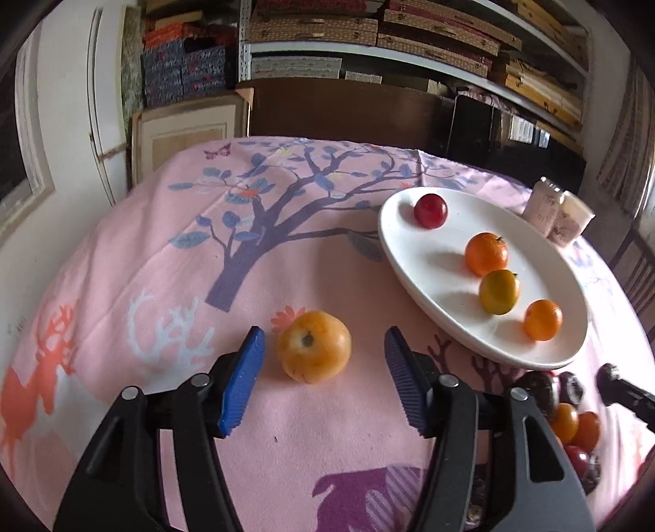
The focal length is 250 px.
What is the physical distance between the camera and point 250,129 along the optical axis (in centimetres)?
93.2

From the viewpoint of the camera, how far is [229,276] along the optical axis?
0.648ft

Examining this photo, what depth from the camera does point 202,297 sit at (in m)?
0.179

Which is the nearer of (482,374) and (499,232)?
(482,374)

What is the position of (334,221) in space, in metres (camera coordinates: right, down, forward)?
(0.011, -0.051, 0.261)

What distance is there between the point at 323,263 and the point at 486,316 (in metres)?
0.148

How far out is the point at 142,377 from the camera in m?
0.122

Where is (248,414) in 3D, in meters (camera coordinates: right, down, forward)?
(-0.043, 0.083, 0.123)

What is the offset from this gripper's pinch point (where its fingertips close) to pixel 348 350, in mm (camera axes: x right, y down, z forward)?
(14, 10, 3)

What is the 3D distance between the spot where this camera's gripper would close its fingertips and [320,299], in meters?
0.059

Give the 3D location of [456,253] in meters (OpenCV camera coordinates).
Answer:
(0.138, -0.017, 0.235)

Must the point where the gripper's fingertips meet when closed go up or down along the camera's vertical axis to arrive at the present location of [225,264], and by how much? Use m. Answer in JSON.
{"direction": "up", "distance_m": 0.040}

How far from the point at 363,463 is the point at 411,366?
0.245 feet

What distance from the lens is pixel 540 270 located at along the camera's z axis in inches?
8.88

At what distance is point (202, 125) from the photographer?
87.0 centimetres

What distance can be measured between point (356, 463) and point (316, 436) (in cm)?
2.8

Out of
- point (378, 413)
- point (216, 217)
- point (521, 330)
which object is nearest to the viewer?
point (378, 413)

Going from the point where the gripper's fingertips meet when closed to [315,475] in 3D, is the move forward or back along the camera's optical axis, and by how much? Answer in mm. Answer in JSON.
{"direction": "back", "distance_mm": 30}

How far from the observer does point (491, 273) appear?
0.169m

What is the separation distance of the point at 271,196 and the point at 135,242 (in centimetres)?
17.1

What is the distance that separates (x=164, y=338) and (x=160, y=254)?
3.69 inches

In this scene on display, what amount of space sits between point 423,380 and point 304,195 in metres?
0.265

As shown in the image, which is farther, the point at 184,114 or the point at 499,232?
the point at 184,114

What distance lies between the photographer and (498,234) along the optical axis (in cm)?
27.1

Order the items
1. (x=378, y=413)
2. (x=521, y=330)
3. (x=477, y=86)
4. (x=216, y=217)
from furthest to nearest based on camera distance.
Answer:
(x=477, y=86)
(x=216, y=217)
(x=521, y=330)
(x=378, y=413)

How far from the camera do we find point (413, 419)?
0.234ft
